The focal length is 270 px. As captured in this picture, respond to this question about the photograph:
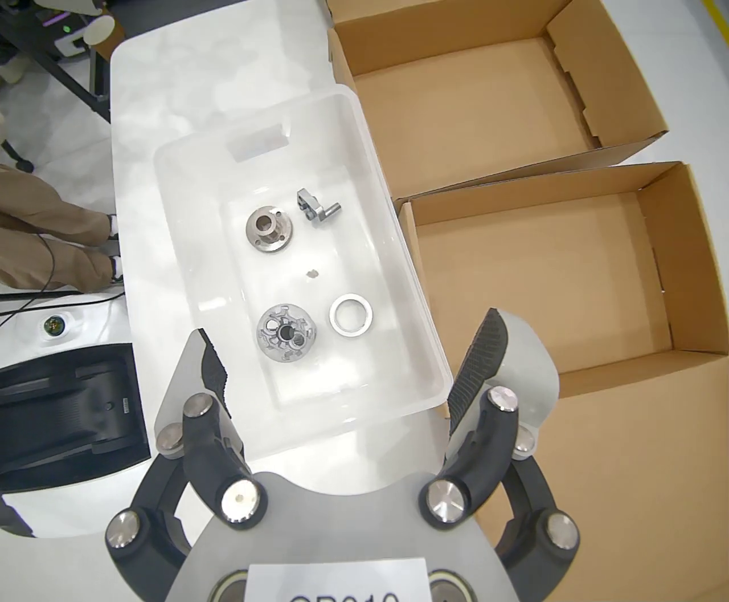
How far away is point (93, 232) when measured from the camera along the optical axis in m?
0.916

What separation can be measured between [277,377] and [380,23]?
42.4 cm

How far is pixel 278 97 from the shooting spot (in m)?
0.349

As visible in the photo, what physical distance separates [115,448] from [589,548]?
981 millimetres

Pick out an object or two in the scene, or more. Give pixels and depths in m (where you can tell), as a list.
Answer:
- clear bin (398, 251)
- slotted hub (286, 336): 0.273 m
- worktop (137, 85): 0.360 m

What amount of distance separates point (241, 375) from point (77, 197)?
4.436 ft

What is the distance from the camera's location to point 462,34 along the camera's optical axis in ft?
1.035

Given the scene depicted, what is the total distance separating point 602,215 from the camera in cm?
31.6

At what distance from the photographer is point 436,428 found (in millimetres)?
305

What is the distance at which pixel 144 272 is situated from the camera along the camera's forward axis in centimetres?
33.4

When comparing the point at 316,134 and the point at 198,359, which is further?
the point at 316,134

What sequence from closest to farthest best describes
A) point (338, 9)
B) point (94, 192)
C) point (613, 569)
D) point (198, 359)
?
point (198, 359) → point (613, 569) → point (338, 9) → point (94, 192)

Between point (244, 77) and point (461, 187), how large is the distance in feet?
1.121

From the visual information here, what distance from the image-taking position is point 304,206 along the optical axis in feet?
1.053

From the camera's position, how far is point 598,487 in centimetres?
22.1

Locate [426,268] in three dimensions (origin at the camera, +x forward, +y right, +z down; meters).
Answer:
(0.322, 0.081, -0.038)

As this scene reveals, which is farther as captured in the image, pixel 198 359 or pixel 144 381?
pixel 144 381

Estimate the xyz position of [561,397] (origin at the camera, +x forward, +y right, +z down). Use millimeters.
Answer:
(245, 189, 88)
